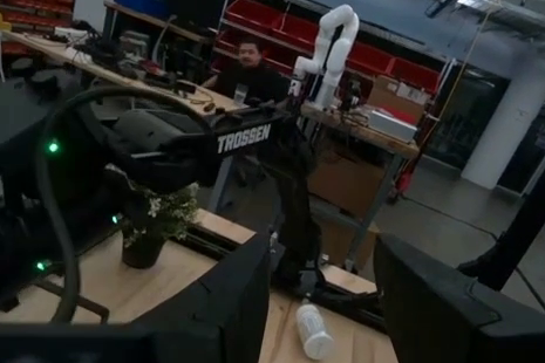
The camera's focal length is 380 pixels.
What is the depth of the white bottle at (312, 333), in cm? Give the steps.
Physical size ≈ 9.8 cm
Edge pixels: (300, 308), (324, 356)
Size in pixels = √((324 − 300)² + (356 − 308)²) = 54 px
Depth = focal length × physical size / size in pixels = 380 × 9.8 / 54 = 69.0 cm
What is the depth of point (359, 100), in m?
2.75
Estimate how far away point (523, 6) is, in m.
4.77
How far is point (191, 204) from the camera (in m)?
0.68
